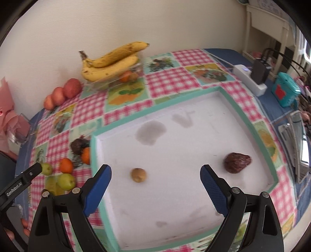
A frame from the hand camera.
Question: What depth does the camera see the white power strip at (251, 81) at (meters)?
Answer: 0.221 meters

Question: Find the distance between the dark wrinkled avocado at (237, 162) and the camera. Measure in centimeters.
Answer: 14.0 centimeters

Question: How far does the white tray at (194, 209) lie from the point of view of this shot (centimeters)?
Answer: 14.7 centimeters

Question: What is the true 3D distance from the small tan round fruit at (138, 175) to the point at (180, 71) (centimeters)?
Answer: 29.9 centimeters

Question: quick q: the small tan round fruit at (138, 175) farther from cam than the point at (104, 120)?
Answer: no

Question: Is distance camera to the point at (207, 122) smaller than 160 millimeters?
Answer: no

